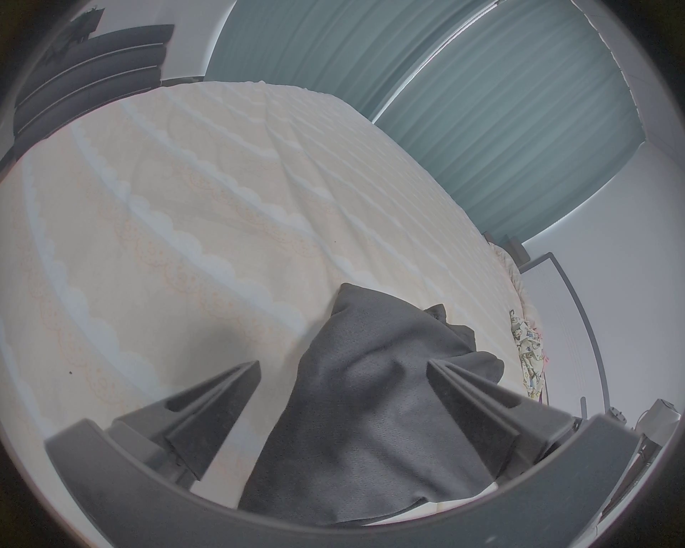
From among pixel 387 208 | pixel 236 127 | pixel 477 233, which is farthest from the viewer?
pixel 477 233

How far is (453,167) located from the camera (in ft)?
3.85

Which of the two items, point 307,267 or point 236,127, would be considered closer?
point 307,267

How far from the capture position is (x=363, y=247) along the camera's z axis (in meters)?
0.21

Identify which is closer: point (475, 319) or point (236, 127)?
point (236, 127)

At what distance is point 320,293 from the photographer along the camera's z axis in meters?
0.14

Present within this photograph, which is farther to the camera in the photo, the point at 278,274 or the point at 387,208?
the point at 387,208

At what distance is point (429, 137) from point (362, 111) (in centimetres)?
51.3

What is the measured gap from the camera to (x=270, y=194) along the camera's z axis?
0.16 meters

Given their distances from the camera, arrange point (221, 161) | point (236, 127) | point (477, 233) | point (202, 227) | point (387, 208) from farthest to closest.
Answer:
point (477, 233)
point (387, 208)
point (236, 127)
point (221, 161)
point (202, 227)

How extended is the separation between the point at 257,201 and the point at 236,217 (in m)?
0.03

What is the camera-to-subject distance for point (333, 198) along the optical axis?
0.726ft

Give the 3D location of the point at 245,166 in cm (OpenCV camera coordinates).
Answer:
(-10.0, -11.2, 16.3)

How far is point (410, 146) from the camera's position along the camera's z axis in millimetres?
1158

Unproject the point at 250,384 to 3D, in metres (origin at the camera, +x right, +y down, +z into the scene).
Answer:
(-0.045, 0.055, 0.079)

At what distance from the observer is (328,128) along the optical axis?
37.7cm

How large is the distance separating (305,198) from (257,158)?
0.08 m

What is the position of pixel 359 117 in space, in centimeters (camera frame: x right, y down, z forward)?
(9.2, -79.6, 76.5)

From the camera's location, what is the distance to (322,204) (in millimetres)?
203

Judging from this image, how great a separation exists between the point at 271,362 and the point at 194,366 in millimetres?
43

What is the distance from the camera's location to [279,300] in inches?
4.80

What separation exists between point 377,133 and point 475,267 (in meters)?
0.72

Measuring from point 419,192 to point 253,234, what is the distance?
1.827ft
